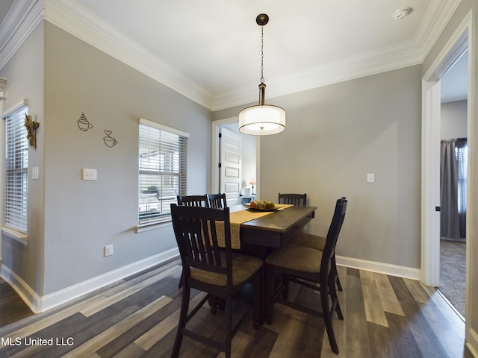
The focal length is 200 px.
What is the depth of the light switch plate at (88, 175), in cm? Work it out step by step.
Edges: (81, 174), (97, 174)
True size: about 16.2 cm
Size in pixels = 97 - 81 = 16 px
Distance = focal length * true size / size in pixels = 200 * 16.2 / 16 = 202.5 cm
